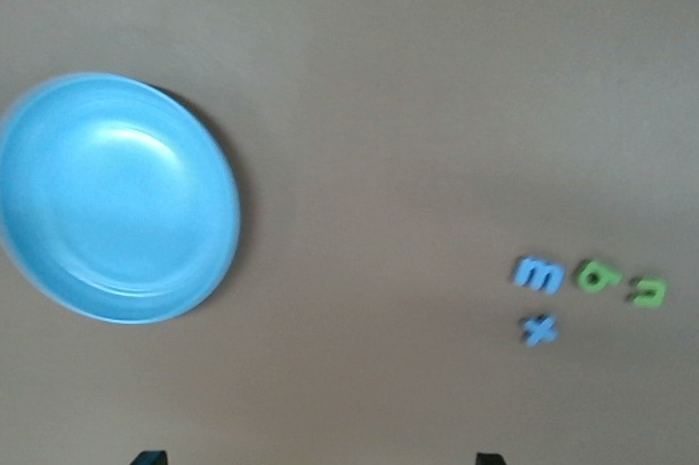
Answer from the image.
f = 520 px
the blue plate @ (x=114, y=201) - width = 0.20 m
